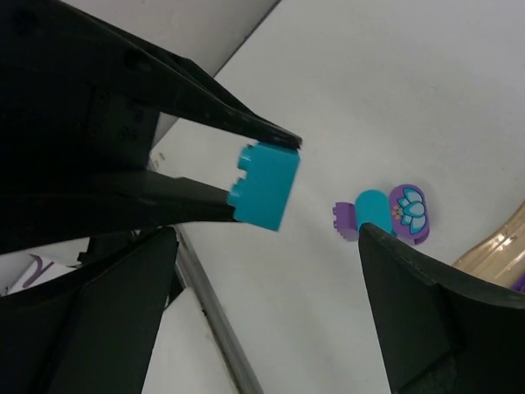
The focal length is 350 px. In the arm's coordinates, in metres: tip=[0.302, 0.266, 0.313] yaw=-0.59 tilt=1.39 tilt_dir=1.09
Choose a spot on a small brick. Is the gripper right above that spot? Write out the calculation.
Small brick: pixel (345, 220)
Where the gripper would land: (267, 231)
Gap right in the picture ≈ -0.044 m (measured in the arm's xy plane; from this camera angle, the point appears right of the landing spot)
Gap up in the picture ≈ 0.094 m
Picture right, in the arm's axes = (cos(yaw), sin(yaw)) = (cos(-0.59), sin(-0.59)) = (0.831, -0.556)
Picture up, in the arm's axes = (-sin(yaw), cos(yaw)) = (0.556, 0.831)
Move = gap right × picture right + gap up × picture up = -0.044 × (0.831, -0.556) + 0.094 × (0.556, 0.831) = (0.016, 0.103) m
Target = tip + move = (0.302, 0.266) + (0.016, 0.103) = (0.318, 0.369) m
Length of the move = √(0.016² + 0.103²) = 0.104 m
Lined up (within 0.02 m)? 0.104 ≥ 0.02, so no
